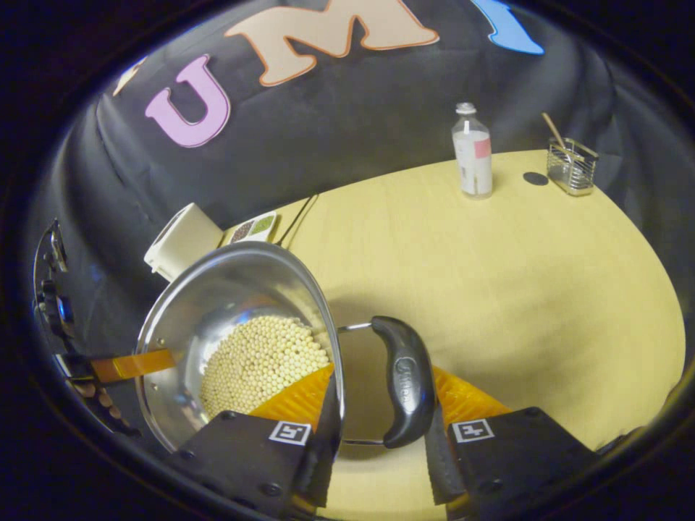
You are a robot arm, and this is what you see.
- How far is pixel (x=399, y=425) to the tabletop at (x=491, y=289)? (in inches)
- ~9.2 inches
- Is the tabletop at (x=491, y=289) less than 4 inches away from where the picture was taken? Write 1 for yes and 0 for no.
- 0
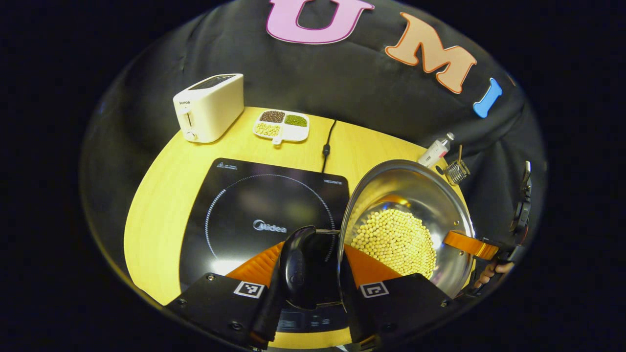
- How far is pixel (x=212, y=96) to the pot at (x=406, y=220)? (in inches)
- ~18.6 inches
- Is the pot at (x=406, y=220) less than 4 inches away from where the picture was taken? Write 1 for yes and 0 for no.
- 0
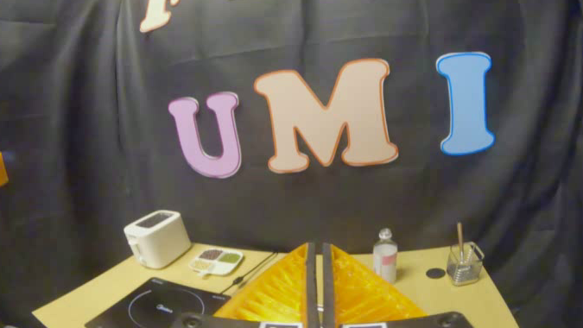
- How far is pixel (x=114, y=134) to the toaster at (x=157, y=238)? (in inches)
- ~17.0 inches
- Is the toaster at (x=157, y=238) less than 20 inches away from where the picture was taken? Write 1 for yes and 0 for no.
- 0
